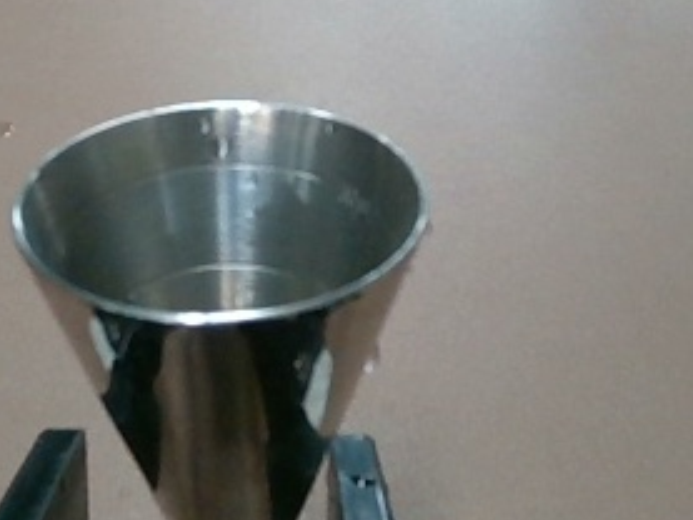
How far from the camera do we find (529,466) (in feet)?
0.793

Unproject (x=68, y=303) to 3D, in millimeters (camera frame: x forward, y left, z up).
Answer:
(102, 30, -5)

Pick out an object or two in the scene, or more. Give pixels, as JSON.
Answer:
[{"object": "steel jigger", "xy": [218, 313]}]

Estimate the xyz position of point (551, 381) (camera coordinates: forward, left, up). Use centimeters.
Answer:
(26.7, -5.4, -3.1)

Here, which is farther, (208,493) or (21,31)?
(21,31)

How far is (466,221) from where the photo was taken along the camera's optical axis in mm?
333

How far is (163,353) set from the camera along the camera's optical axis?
0.099 m

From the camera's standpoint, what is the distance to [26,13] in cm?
49.6

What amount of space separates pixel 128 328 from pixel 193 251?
3.6cm

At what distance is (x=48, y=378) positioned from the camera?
260 mm

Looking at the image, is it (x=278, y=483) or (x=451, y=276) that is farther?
(x=451, y=276)

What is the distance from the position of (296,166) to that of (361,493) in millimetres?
50

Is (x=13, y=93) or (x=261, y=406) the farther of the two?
(x=13, y=93)

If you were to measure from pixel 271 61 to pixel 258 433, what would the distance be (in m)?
0.355

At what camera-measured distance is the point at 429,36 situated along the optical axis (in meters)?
0.477

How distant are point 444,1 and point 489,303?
10.73 inches

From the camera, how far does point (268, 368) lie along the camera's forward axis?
0.101 m

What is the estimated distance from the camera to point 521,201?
1.131ft
